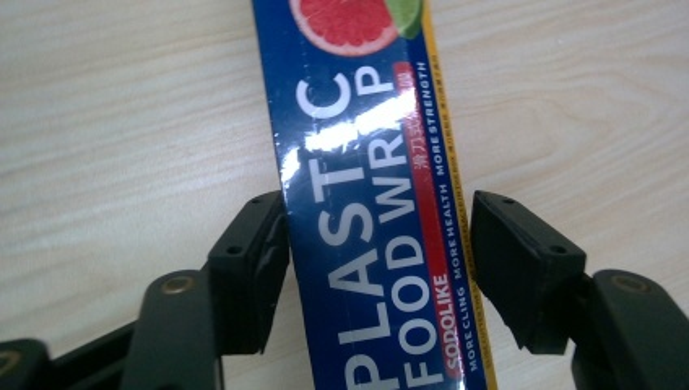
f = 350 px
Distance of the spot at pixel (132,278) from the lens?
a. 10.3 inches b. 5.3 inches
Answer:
b.
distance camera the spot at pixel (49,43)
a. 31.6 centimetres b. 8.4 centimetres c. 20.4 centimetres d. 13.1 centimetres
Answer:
d.
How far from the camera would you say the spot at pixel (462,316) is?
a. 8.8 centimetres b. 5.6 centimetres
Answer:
a.
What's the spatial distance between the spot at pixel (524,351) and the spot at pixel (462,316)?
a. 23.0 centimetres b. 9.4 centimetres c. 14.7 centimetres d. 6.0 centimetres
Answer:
b.
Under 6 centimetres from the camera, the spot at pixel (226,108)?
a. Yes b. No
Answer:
b.
